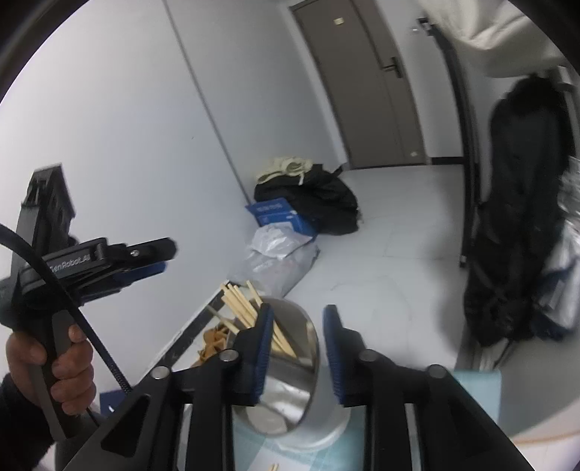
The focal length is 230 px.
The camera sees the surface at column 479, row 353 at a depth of 473 millimeters.
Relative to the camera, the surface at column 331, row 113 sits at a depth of 2114 millimeters.
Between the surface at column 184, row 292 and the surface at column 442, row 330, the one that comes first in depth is the surface at column 442, row 330.
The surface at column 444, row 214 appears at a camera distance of 1158 millimeters.
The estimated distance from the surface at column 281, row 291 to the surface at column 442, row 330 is 717 millimeters.
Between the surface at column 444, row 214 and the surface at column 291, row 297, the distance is 1017 millimeters.
